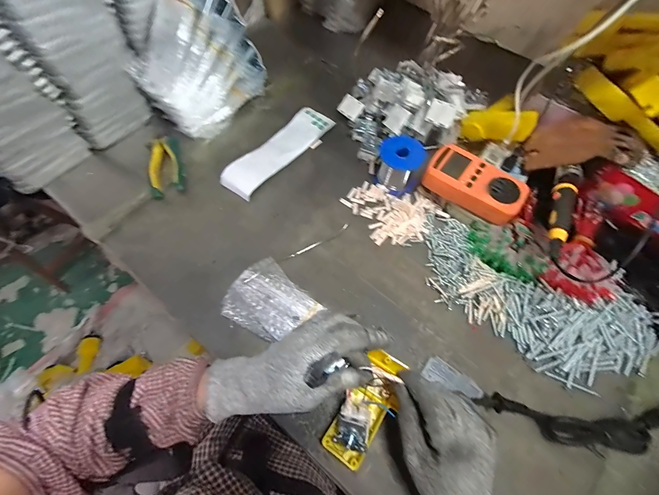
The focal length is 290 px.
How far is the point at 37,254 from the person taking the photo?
122.4 centimetres

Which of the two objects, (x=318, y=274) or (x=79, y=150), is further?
(x=79, y=150)

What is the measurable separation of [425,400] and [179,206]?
15.76 inches

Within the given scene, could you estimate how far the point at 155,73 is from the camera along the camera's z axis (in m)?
0.413

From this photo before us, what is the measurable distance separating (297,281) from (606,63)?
0.565m

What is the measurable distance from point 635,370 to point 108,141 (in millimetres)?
810

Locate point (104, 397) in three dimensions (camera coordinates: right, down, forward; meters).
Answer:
(-0.229, 0.152, 0.297)

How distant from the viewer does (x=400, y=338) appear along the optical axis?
0.369 metres

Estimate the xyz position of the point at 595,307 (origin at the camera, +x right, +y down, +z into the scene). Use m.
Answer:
(0.337, 0.076, 0.369)

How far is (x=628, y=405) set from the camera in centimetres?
34.1

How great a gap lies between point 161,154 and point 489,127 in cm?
52.0

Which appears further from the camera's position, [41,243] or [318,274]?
[41,243]

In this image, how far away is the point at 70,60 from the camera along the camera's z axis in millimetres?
377

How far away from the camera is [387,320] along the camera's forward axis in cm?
37.9

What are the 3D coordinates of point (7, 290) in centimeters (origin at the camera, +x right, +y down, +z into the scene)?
(-126.3, 16.9, 114.3)

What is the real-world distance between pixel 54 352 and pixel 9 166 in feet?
3.197

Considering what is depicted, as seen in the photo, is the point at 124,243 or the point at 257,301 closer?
the point at 257,301

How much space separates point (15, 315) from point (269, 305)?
4.480ft

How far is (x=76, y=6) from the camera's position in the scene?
36.0 cm

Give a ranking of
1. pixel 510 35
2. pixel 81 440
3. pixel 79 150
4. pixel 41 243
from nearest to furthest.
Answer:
pixel 81 440
pixel 79 150
pixel 510 35
pixel 41 243

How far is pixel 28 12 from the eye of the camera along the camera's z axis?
336mm

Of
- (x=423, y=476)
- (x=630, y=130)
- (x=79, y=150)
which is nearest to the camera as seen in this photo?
(x=423, y=476)

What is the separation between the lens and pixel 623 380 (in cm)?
35.8
